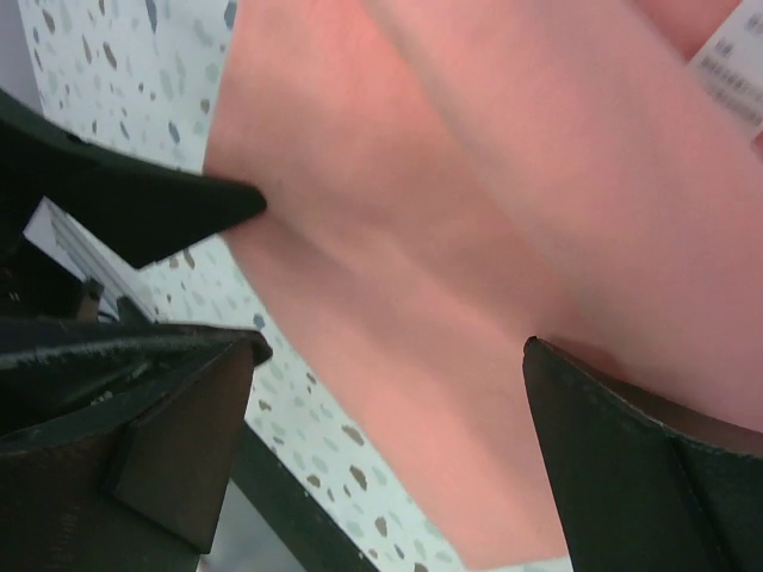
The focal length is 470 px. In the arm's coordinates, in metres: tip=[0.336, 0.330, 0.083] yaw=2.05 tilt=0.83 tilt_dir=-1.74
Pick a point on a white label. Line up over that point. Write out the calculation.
White label: at (732, 73)
Where the gripper would land: (457, 308)
Offset right in the image ≈ 0.067 m
Offset up in the image ≈ 0.080 m
Image right, in the arm's axes = (cos(yaw), sin(yaw)) = (cos(2.05), sin(2.05)) = (-0.461, 0.887)
Image up, in the arm's axes = (-sin(yaw), cos(yaw)) = (-0.887, -0.461)
Move = offset right × image right + offset up × image up = 0.067 × (-0.461, 0.887) + 0.080 × (-0.887, -0.461) = (-0.102, 0.023) m
Target = tip + move = (0.336, 0.330) + (-0.102, 0.023) = (0.234, 0.353) m
Distance to move = √((-0.102)² + 0.023²) = 0.105 m
Lined up to begin with (within 0.02 m)? 0.105 ≥ 0.02, so no
